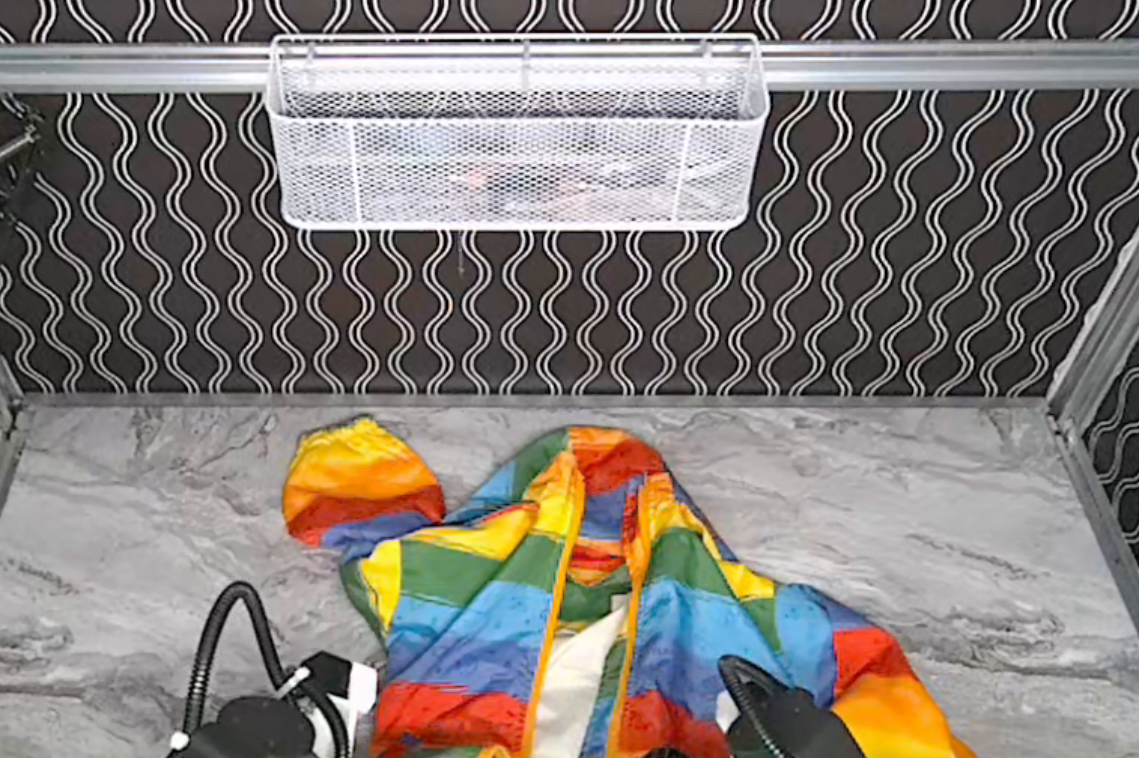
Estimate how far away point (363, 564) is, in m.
1.01
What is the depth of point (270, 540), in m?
1.11
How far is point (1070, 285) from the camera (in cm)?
114.9
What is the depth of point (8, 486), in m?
1.16
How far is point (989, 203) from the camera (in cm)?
107.6
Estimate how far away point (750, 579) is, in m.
1.03
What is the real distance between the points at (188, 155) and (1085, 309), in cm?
92.1
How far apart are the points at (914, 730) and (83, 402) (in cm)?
91.2
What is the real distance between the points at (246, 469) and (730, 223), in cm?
54.2
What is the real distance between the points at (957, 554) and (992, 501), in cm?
8.5
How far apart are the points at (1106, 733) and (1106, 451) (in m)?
0.38
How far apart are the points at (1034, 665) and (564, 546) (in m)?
0.44
